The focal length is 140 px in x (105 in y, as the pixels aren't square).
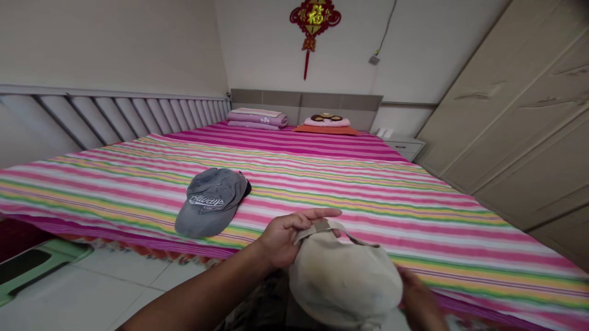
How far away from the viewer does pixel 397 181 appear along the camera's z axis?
0.707 m

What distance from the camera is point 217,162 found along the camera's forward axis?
82.6cm

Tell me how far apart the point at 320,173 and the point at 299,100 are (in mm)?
1718

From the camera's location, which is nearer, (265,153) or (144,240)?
(144,240)

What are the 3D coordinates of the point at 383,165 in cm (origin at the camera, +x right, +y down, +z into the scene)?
(59.2, -1.5, 89.3)

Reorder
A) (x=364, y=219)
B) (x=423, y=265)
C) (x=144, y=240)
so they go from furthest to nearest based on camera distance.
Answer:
(x=144, y=240)
(x=364, y=219)
(x=423, y=265)

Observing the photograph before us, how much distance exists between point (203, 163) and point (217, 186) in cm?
41.6

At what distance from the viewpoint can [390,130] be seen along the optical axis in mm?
1986

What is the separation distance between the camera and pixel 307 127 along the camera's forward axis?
1.648 m

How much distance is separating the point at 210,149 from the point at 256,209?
73.0cm

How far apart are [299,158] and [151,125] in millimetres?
1293

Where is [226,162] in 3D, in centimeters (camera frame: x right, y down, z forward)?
(-34.8, -3.4, 82.5)

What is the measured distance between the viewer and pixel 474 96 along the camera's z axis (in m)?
1.372

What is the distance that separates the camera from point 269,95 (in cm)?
194.5

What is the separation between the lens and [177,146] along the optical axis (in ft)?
3.330

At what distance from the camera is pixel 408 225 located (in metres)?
0.472

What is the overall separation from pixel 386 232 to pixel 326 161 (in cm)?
56.9

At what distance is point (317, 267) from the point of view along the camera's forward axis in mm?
177

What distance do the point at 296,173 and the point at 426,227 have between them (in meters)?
0.537

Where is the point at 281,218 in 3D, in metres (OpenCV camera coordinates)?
(-0.010, 0.099, 0.209)

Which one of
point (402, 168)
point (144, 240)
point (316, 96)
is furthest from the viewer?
point (316, 96)

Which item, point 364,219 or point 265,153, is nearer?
point 364,219

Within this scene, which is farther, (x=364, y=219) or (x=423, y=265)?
(x=364, y=219)
